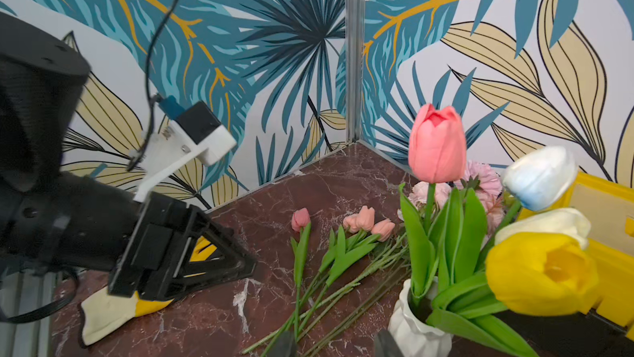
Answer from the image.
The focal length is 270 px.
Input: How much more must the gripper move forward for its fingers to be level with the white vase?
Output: 9.7 cm
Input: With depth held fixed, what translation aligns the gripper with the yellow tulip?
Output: 8.3 cm right, 1.0 cm up
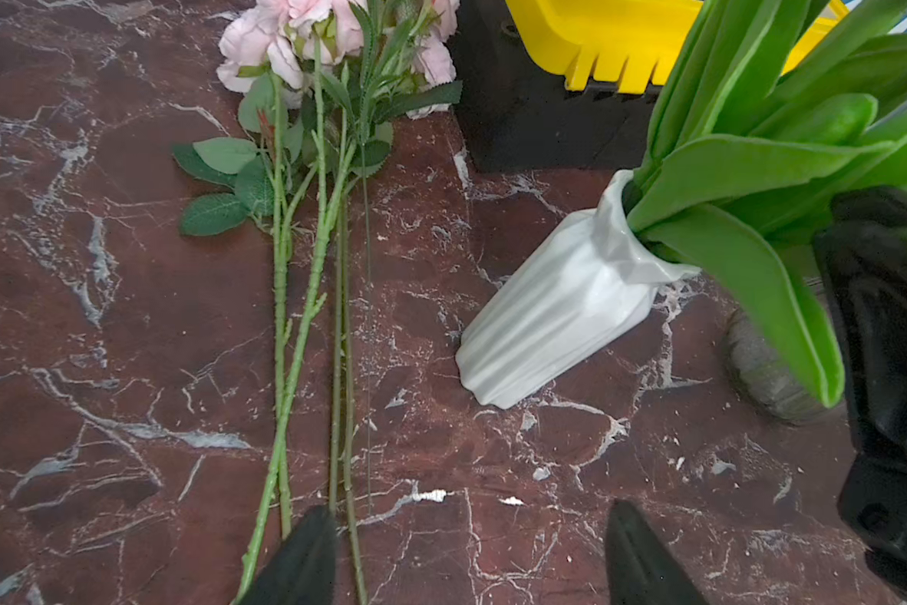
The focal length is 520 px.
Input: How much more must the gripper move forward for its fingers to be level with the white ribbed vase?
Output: 14.6 cm
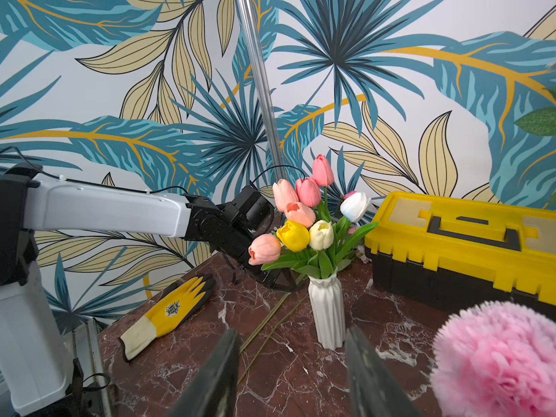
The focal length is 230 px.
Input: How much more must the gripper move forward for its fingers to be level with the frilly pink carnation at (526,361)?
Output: 0.7 cm
